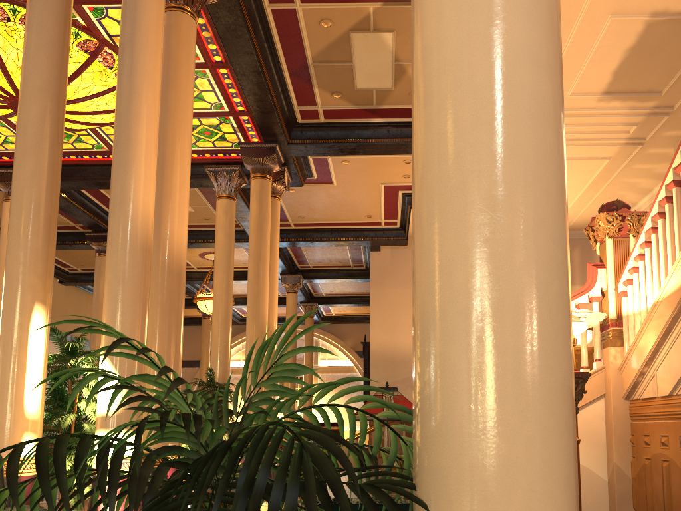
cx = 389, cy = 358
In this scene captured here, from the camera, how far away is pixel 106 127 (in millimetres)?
9705

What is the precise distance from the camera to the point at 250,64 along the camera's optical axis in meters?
7.63

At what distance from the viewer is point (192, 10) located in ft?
19.5

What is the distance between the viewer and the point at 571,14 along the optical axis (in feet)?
24.2

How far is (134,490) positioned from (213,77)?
8.58 m

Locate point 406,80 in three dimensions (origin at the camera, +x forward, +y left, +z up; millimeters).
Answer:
(8522, -247, 4101)

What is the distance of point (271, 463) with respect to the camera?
3.25 ft

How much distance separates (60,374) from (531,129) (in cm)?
118

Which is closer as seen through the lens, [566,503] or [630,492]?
[566,503]

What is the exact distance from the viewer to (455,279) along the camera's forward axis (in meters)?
1.17

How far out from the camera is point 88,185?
11297 millimetres

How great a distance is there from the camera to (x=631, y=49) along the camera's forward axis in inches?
318

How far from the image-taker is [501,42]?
3.95ft

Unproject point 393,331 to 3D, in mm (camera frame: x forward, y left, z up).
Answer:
(15498, -187, 720)

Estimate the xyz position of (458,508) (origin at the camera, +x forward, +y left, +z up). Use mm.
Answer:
(1118, -144, -289)

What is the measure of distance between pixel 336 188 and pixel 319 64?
4.27m

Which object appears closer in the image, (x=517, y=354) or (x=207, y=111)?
(x=517, y=354)

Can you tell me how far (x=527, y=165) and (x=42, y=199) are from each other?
489cm

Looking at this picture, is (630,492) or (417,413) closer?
(417,413)

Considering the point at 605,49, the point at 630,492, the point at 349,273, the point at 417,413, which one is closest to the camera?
the point at 417,413

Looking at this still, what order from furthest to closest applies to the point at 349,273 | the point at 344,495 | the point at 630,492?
the point at 349,273 > the point at 630,492 > the point at 344,495

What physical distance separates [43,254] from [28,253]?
0.11 meters

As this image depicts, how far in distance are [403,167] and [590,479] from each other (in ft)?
25.8
